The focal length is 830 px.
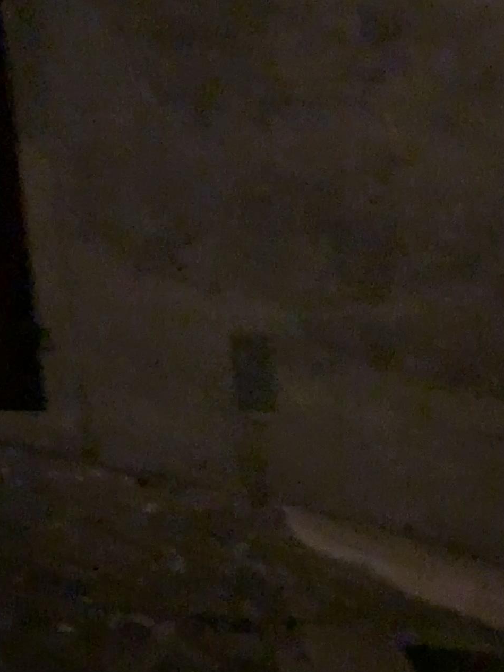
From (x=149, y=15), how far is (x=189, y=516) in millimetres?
1783

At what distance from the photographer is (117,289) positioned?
3136mm

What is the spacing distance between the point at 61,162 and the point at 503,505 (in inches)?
80.7

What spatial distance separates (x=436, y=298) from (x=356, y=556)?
951mm

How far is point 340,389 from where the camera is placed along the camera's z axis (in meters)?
3.05

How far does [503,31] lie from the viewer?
2668mm

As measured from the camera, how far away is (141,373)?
3185mm

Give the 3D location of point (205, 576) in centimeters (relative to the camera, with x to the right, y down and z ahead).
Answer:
(-15, 77, 265)

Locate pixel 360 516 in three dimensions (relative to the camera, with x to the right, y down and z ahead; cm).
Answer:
(41, 69, 313)

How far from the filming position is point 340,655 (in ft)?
7.54

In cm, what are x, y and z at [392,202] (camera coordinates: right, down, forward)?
(48, -46, 287)

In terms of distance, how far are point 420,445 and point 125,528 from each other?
43.5 inches

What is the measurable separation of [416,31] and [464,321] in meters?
0.98

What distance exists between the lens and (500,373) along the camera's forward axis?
2918mm

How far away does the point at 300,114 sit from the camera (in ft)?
9.41

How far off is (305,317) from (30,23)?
1.44 m

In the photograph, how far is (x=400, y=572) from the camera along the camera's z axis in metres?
2.85

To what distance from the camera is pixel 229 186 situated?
9.76 ft
